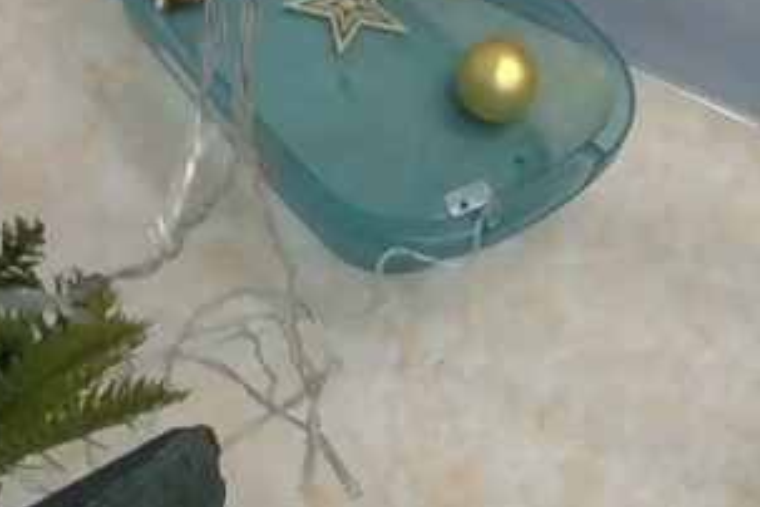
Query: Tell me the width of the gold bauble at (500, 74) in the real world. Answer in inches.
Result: About 2 in
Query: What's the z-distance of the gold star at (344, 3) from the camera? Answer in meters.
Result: About 0.81 m
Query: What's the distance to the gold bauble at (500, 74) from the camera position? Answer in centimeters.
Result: About 74 cm
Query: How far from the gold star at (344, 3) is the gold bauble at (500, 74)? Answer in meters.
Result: About 0.15 m
